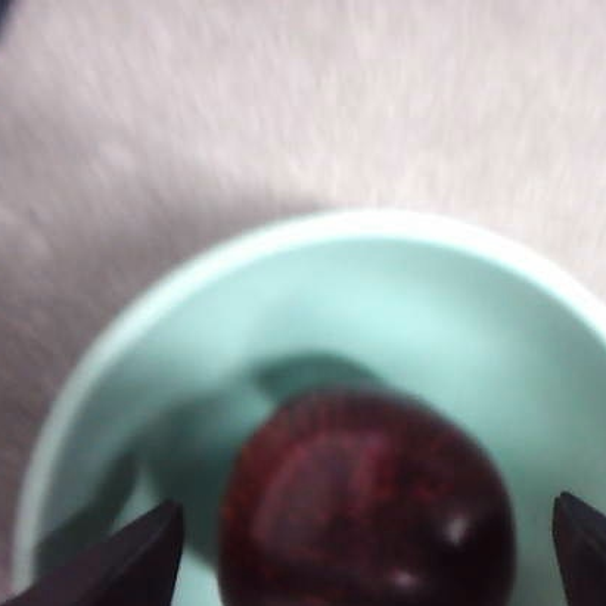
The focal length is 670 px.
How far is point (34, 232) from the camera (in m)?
0.170
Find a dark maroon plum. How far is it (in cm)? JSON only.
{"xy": [366, 537], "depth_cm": 11.3}
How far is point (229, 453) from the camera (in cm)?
16.7
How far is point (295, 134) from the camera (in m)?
0.181
